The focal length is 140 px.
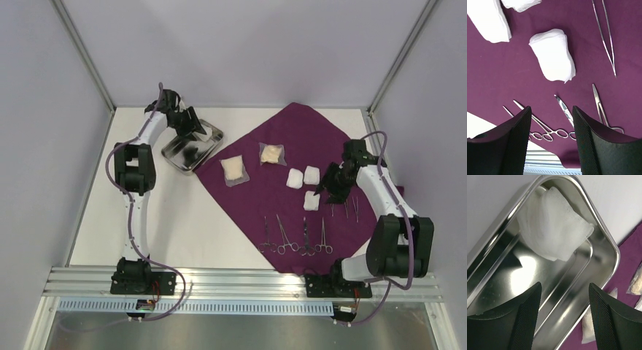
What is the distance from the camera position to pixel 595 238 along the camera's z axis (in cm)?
18.9

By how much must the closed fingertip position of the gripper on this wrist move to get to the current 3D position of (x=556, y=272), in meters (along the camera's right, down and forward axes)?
(-0.008, -0.008, 0.049)

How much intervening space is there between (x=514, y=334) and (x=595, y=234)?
148 millimetres

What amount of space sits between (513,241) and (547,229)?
41mm

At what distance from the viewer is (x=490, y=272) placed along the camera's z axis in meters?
0.149

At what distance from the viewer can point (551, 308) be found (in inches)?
8.79

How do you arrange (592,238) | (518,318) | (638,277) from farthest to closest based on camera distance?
(638,277)
(592,238)
(518,318)

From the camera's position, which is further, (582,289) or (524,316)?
(582,289)

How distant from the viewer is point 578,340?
1.022ft

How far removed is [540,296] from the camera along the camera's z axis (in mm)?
141

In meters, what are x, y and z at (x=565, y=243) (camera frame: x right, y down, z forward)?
(0.011, -0.020, 0.154)

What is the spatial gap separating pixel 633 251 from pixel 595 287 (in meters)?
0.208

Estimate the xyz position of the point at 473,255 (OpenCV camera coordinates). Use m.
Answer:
(-0.072, -0.006, 0.131)

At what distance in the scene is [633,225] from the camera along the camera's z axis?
0.825ft

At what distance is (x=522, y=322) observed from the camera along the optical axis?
0.086m

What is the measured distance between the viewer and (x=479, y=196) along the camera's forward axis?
12.0 cm

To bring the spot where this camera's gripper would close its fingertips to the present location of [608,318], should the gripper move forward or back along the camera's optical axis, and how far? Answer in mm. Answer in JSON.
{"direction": "back", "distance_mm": 70}

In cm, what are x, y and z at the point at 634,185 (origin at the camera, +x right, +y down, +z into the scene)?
(12.4, -11.9, 21.0)

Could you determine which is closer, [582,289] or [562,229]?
[562,229]

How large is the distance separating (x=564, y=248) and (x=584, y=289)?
0.083 m

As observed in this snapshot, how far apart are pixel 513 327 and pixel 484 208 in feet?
0.336

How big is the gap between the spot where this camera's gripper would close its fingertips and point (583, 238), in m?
0.053

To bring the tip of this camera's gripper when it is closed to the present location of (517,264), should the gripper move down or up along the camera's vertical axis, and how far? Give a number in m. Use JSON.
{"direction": "up", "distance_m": 0.020}

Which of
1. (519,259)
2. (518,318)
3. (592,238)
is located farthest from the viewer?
(592,238)

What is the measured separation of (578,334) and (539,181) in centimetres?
29.3

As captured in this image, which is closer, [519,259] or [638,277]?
[519,259]

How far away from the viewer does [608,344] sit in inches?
3.03
